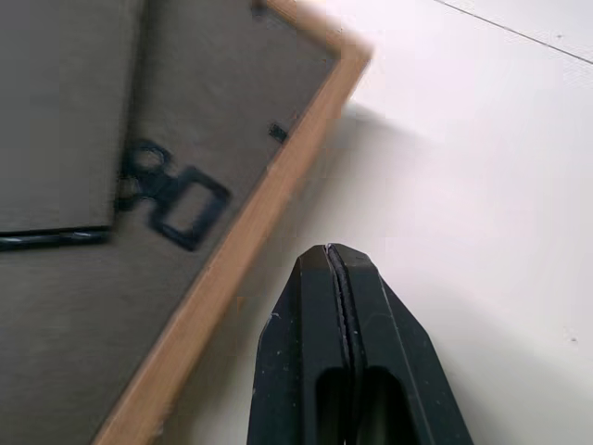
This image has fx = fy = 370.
[INFO] the point at (140, 132) depth estimate: 0.11 metres
[INFO] the point at (384, 319) depth estimate: 0.06 metres
[INFO] the point at (335, 300) depth estimate: 0.07 metres
[INFO] the point at (76, 287) depth estimate: 0.09 metres
[INFO] the point at (333, 287) depth estimate: 0.07 metres
[INFO] the point at (108, 392) depth estimate: 0.09 metres
[INFO] lens-to-point at (223, 222) distance: 0.11 metres
